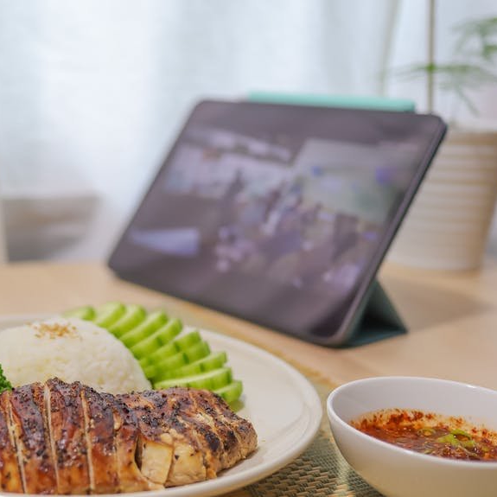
farther from viewpoint the grilled chicken breast vs the teal case at pixel (375, 298): The teal case
viewer distance to the tablet: 0.858 m
the point at (18, 216) z-depth: 1.113 m
point-to-point distance the white ceramic pot at pixel (455, 201)–the grilled chicken breast at pixel (92, 440): 0.503 m
depth reading for the white ceramic pot: 0.960 m
z offset the point at (91, 68) from the point at (364, 128): 0.257 m
viewer distance to the point at (251, 163): 0.896 m
